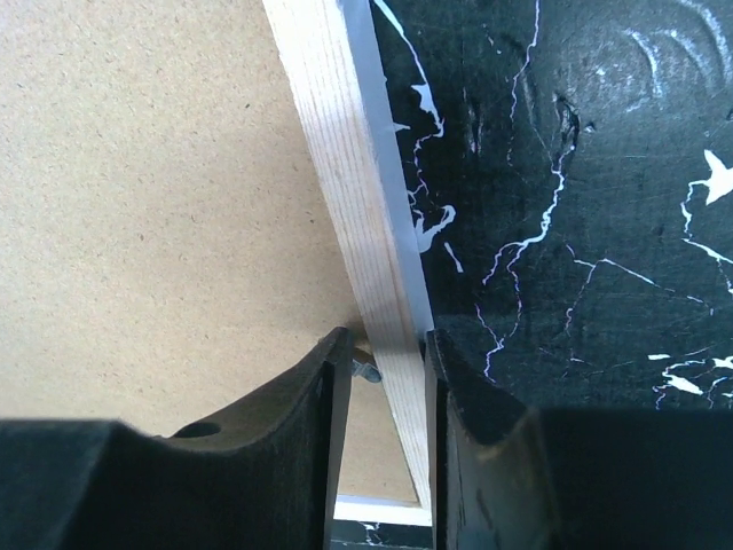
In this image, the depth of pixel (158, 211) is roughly 6.1 inches.
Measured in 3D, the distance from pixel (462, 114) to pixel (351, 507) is 7.1 inches.
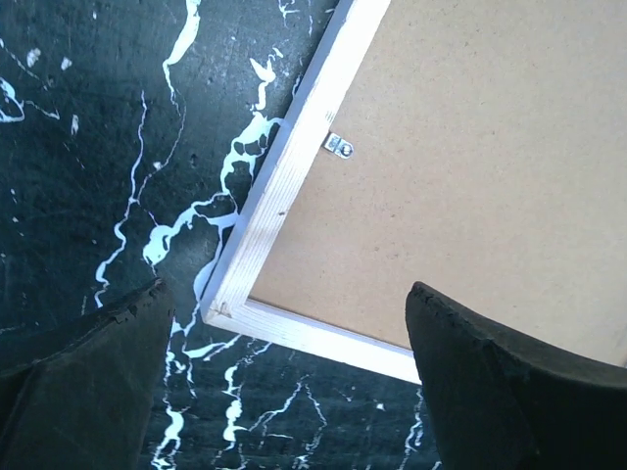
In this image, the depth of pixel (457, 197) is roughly 9.4 inches.
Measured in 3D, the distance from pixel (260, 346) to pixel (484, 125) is 6.8 inches.
